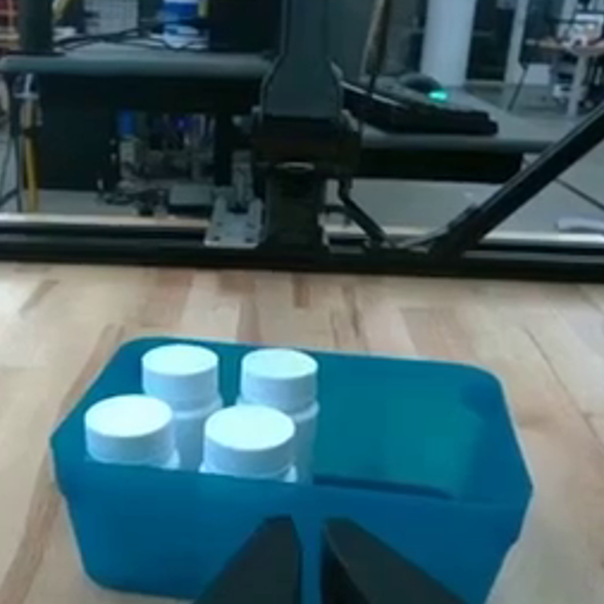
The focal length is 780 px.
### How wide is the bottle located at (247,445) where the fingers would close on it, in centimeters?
Approx. 3 cm.

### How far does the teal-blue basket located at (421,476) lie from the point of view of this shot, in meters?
Approx. 0.42 m.

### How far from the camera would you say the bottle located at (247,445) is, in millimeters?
Approx. 310 mm.

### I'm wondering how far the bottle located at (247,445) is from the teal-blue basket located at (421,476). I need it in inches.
Approx. 6 in.

